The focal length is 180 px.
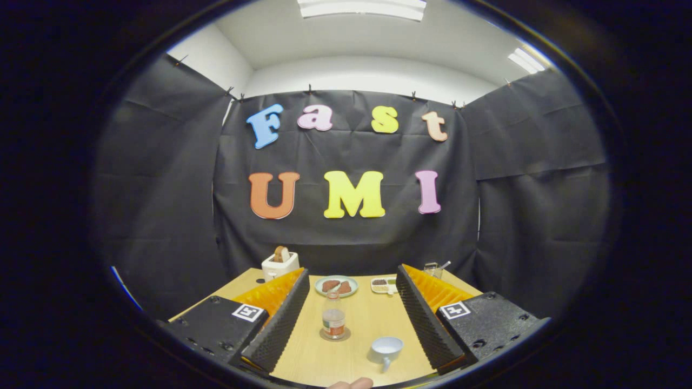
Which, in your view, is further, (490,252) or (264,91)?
(264,91)

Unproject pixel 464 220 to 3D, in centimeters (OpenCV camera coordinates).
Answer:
(78.3, 14.9, 104.2)

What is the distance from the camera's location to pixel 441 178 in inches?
41.88

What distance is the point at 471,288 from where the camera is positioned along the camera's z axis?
568mm

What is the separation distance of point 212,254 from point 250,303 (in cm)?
113.8

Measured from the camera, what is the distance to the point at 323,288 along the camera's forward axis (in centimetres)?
70.0

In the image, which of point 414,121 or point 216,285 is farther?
point 414,121

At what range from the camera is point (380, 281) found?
0.777 meters

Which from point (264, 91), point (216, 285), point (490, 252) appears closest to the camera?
point (216, 285)

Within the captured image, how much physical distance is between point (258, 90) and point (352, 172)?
47.94 inches

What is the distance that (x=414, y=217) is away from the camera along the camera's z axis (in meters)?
1.024

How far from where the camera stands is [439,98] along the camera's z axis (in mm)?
1178

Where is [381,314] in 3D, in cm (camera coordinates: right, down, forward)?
(11.2, 46.8, 51.0)

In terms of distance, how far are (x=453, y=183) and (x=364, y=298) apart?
1003mm

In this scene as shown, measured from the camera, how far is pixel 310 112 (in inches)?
41.32

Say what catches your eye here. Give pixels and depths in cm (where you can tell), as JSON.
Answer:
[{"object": "round plate", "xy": [337, 286], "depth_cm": 72.6}, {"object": "cup", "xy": [387, 349]}, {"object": "wooden table", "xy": [362, 351]}, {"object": "round dark coaster", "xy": [346, 335]}, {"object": "clear glass", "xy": [432, 269]}, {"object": "white toaster", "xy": [280, 264], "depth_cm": 66.1}]

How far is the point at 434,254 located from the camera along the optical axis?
1.023m

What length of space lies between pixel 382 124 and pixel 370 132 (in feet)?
0.388
